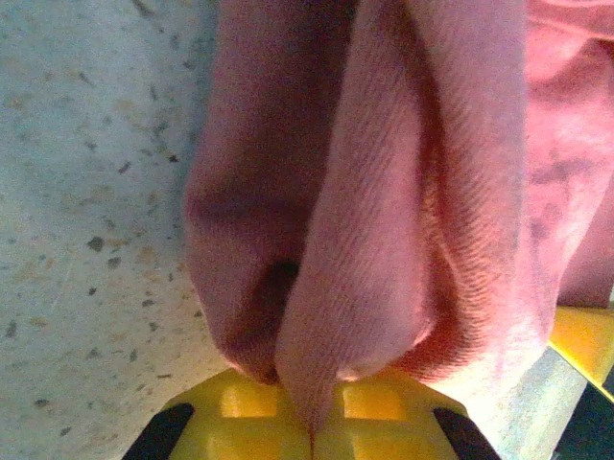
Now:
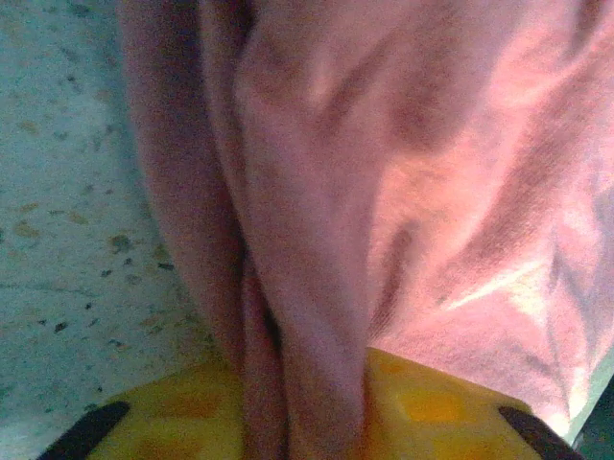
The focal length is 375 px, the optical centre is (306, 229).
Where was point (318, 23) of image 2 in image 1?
out of view
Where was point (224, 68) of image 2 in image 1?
out of view
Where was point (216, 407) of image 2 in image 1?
on the gripper
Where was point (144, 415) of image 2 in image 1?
on the gripper
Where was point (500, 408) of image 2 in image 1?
on the gripper
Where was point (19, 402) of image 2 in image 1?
out of view
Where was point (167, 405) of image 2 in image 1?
on the gripper
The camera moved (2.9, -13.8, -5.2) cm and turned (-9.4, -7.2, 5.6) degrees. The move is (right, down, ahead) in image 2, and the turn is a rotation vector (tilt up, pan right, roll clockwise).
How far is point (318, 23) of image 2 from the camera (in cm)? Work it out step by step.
In image 1: out of view, so can't triangulate
Depth ≈ 6.2 cm
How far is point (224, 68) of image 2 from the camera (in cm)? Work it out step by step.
In image 1: out of view, so can't triangulate
Depth ≈ 6.0 cm
